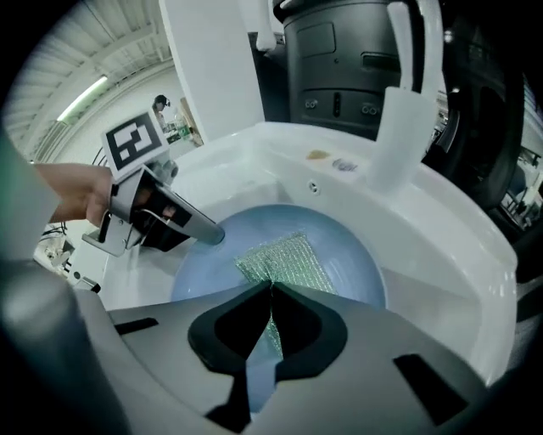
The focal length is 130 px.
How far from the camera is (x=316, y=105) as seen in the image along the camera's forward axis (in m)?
0.39

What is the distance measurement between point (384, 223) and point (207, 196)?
30.8cm

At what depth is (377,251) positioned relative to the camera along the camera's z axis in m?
0.14

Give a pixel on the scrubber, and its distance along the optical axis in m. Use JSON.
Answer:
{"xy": [284, 260], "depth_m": 0.129}

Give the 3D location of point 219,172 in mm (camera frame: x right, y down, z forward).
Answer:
(-145, -127, 327)

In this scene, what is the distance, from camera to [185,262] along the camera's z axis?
14.7 cm

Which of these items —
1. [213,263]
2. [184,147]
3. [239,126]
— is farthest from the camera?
[184,147]

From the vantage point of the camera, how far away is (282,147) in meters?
0.26

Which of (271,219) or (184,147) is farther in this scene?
(184,147)

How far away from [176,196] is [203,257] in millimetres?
87

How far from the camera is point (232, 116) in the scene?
373 millimetres

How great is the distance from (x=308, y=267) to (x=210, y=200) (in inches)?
8.77

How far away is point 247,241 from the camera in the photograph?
0.594 feet

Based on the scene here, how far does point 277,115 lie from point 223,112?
374 mm

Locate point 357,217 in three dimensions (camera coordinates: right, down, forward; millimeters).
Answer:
(112, -2, 151)

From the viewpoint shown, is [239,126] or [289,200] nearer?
[289,200]

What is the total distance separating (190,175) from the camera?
319mm

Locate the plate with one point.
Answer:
[357,263]

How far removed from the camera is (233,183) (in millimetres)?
283
